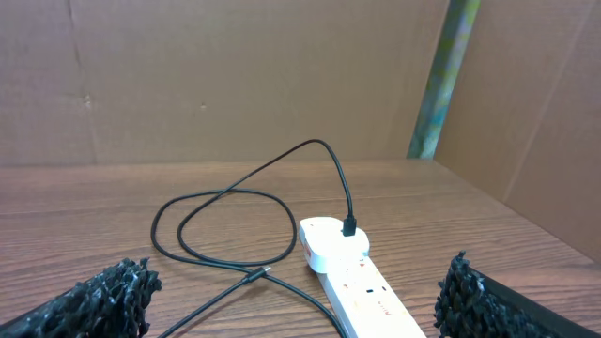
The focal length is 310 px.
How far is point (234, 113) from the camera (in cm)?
58.2
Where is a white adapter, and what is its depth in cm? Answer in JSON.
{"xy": [372, 314], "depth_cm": 28.0}
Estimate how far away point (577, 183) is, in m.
0.440
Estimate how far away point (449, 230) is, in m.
0.461
